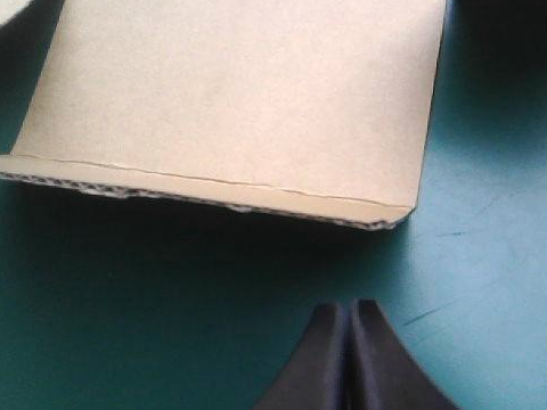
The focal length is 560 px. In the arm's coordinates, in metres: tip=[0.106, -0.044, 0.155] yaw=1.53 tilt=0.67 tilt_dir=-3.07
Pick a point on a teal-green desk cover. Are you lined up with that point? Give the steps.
Teal-green desk cover: pixel (543, 281)
Where the gripper would land if lowered straight down: (370, 353)
Gap right in the image ~ 0.064 m
Gap up in the image ~ 0.024 m
Image right, in the arm's axes = (cos(yaw), sin(yaw)) = (cos(1.53), sin(1.53)) = (0.041, 0.999)
Image up, in the arm's axes = (-sin(yaw), cos(yaw)) = (-0.999, 0.041)
Move = gap right * image right + gap up * image up = 0.064 * (0.041, 0.999) + 0.024 * (-0.999, 0.041) = (-0.021, 0.065) m
Target = tip + move = (0.106, -0.044) + (-0.021, 0.065) = (0.085, 0.021) m
Distance to move = sqrt((-0.021)**2 + 0.065**2) = 0.068 m
Lined up (within 0.02 m)? 0.068 >= 0.02, so no
